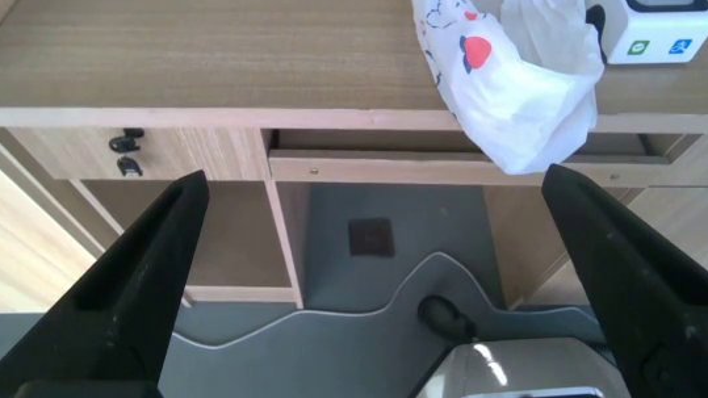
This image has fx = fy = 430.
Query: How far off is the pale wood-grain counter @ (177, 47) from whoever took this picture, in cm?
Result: 48.5
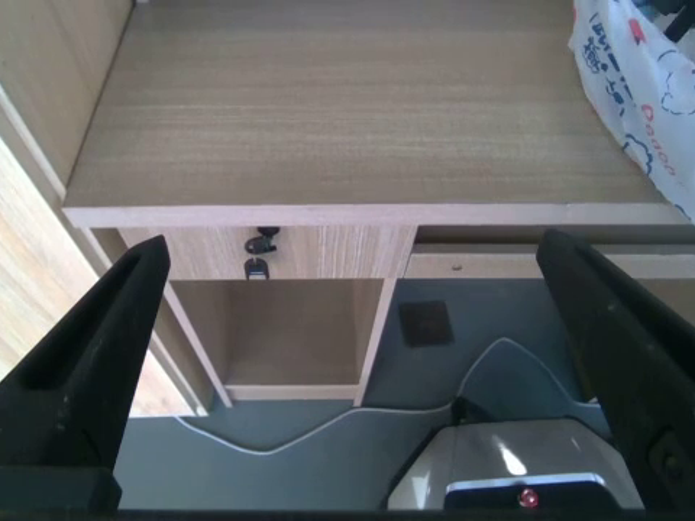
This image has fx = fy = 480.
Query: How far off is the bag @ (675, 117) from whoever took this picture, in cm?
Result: 38.8
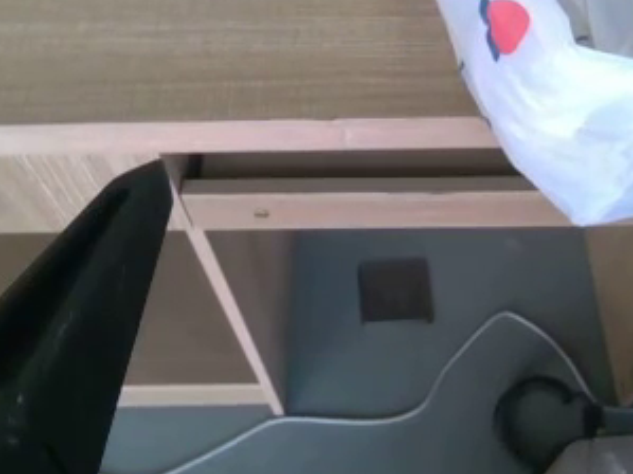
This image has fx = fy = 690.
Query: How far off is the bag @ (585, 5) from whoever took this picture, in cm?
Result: 44.3
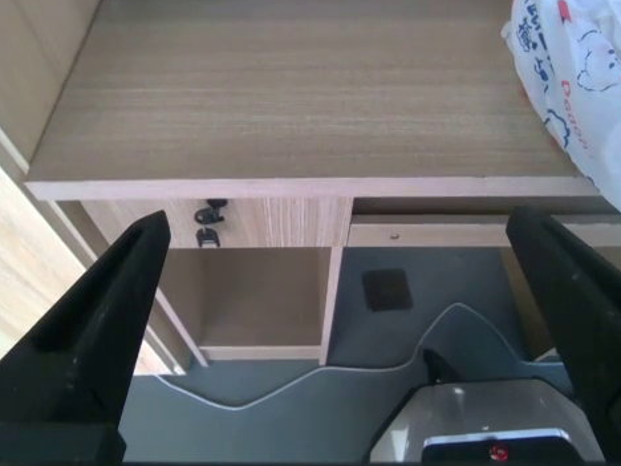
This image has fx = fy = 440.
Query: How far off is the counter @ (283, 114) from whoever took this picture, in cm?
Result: 46.0
